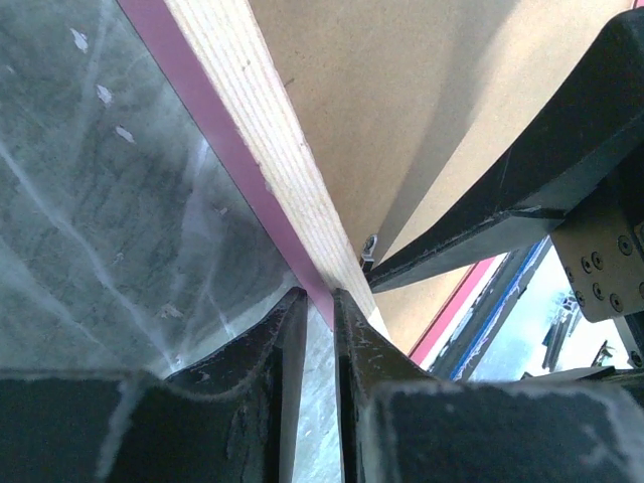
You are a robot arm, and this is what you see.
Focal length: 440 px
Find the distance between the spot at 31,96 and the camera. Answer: Roughly 8.0 cm from the viewpoint.
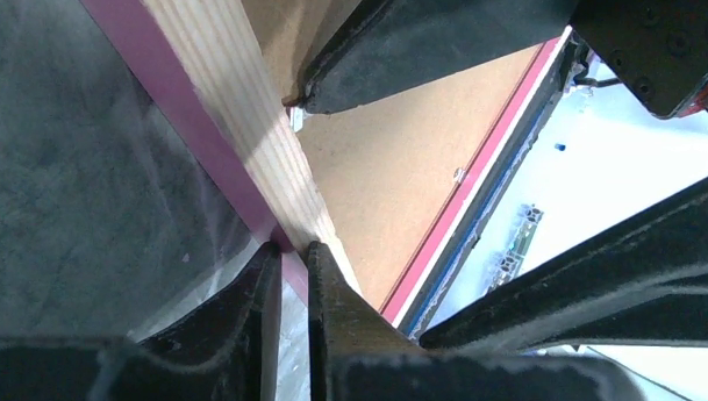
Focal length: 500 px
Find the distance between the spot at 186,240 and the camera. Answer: Roughly 12.6 cm from the viewpoint.
